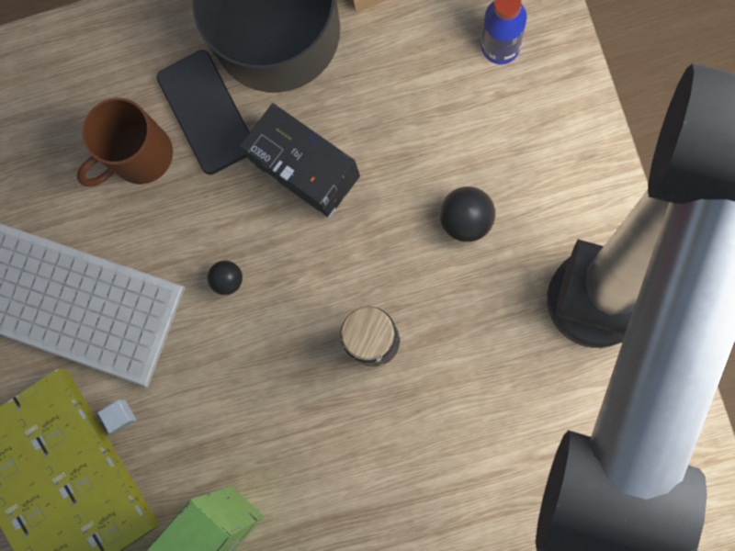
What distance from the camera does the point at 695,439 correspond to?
0.651m

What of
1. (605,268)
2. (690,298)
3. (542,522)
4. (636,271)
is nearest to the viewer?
(690,298)

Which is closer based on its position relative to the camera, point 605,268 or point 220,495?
point 605,268

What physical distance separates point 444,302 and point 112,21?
56.5 cm

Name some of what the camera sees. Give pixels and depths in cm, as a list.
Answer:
- cube [117,416]: 114.7 cm
- mug [121,140]: 122.3 cm

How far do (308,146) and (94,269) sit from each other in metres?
0.310

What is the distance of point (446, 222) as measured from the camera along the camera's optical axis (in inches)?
44.43

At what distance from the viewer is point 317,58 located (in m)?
1.169

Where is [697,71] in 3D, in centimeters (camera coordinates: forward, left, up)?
(59.6, -20.4, 12.7)

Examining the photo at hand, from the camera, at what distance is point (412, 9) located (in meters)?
1.224

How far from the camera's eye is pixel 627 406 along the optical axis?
0.645m

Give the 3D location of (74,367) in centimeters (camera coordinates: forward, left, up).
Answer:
(118.9, 36.1, -11.4)

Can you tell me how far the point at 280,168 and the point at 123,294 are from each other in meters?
0.255

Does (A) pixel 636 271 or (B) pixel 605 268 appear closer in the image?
(A) pixel 636 271

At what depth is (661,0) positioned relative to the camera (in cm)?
198.3

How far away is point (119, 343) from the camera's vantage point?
1.172 meters

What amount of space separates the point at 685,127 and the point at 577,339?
56.4 centimetres

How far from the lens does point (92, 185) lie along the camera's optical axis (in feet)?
3.869
